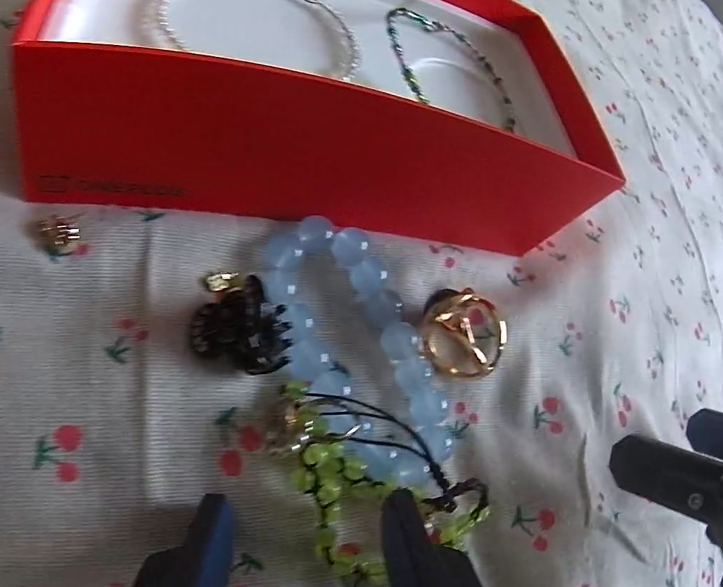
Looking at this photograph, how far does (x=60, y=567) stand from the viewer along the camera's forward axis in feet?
0.292

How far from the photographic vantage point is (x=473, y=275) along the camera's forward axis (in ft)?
0.597

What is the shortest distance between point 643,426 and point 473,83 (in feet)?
0.502

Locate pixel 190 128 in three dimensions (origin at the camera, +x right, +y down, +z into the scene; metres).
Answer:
(-0.039, -0.040, 0.113)

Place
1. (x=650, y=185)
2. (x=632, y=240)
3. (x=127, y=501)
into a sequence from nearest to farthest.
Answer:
(x=127, y=501) → (x=632, y=240) → (x=650, y=185)

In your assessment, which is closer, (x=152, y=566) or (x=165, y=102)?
(x=152, y=566)

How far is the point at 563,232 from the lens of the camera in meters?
0.214

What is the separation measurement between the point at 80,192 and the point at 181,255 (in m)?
0.034

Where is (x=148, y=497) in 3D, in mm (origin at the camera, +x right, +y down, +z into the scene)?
(-49, 47, 106)

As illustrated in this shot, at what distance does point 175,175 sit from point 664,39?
0.522m

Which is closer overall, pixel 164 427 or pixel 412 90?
pixel 164 427

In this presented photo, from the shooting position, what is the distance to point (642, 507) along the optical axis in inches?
6.51

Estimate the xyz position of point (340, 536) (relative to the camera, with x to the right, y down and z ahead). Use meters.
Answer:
(-0.005, 0.062, 0.122)

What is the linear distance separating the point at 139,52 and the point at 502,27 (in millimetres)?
161

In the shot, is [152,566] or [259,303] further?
[259,303]

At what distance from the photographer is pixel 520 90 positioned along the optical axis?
0.185m

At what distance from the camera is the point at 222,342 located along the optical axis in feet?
0.416

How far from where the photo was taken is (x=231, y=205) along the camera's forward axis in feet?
0.472

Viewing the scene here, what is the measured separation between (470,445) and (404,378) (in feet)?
0.100

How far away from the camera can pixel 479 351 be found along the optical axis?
163 mm

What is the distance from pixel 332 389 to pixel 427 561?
0.063m

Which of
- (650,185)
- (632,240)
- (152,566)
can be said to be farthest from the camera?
(650,185)

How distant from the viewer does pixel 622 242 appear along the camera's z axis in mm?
230
